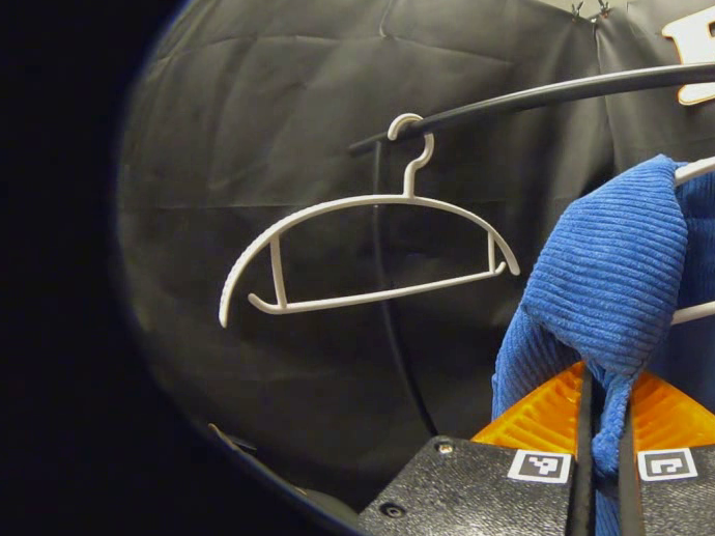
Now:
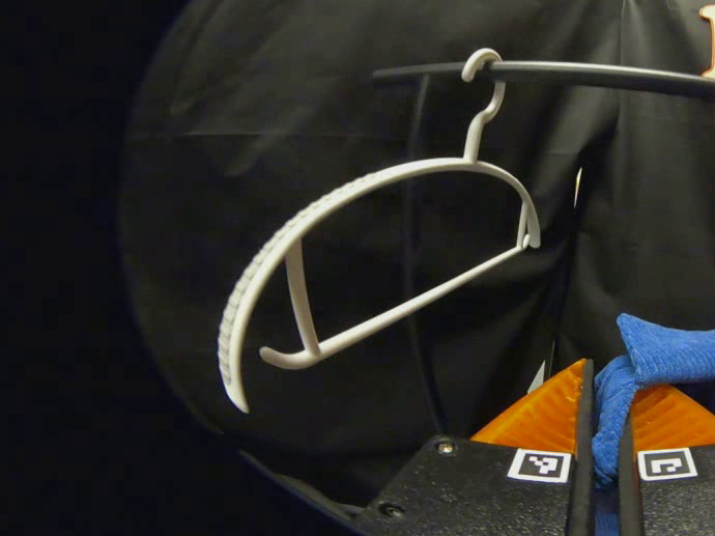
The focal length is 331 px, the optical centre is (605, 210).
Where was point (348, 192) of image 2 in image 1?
[305, 213]
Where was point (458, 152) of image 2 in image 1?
[461, 205]
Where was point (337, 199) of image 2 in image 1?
[298, 216]
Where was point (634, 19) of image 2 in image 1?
[610, 56]
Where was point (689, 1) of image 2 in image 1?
[651, 25]
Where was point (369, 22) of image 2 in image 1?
[358, 106]
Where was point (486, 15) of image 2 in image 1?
[460, 83]
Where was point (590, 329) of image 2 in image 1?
hidden
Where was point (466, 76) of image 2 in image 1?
[391, 134]
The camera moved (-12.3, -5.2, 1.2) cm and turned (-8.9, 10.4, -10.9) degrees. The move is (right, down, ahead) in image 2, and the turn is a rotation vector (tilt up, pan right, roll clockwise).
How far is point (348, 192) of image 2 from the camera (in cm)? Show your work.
In image 1: (305, 213)
Lens distortion: too large to triangulate
Depth ≈ 10.2 cm
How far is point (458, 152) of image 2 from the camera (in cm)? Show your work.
In image 1: (461, 205)
Lens distortion: too large to triangulate
Depth ≈ 55.0 cm
